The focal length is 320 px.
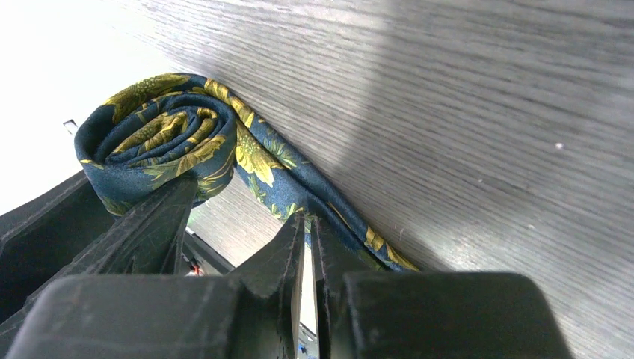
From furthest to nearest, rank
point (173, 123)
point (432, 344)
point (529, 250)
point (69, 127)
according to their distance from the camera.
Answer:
point (69, 127), point (173, 123), point (529, 250), point (432, 344)

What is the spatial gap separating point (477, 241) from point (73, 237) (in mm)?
148

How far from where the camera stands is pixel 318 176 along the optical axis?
13.3cm

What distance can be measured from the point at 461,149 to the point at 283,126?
2.85 inches

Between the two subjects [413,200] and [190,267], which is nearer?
[413,200]

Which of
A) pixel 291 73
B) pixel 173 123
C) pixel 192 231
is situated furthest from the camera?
pixel 192 231

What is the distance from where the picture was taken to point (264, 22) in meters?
0.11

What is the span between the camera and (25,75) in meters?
0.44

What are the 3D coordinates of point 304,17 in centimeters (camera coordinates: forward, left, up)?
(9.6, 0.3, 5.0)

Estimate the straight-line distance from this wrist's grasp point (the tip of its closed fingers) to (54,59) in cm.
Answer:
33.3

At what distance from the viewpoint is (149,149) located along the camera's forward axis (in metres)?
0.13

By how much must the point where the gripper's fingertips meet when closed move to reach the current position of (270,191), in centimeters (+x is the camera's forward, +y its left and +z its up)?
(0.1, 1.7, 1.5)

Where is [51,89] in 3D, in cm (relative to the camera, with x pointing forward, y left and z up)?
(41.8, 34.3, 12.3)

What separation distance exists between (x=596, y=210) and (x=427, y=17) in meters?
0.06

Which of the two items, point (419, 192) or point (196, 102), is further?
point (196, 102)

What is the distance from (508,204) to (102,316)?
0.09m

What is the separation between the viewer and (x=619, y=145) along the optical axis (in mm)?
65

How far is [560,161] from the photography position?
73 mm

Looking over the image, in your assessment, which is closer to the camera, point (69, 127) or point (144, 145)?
point (144, 145)

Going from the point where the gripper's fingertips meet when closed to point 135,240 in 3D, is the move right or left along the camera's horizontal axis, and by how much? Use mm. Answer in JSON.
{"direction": "left", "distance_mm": 62}

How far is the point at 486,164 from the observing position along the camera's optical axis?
8.6 centimetres

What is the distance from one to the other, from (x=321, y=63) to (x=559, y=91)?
6.4 cm

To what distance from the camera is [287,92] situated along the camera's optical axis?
0.12m

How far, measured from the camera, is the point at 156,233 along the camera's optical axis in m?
0.13

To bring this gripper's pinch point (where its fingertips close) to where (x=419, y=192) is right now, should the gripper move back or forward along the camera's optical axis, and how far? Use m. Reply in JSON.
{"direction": "back", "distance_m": 0.042}

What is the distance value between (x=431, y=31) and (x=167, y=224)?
115 millimetres

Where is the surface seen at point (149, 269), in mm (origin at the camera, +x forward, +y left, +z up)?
(128, 65, -34)
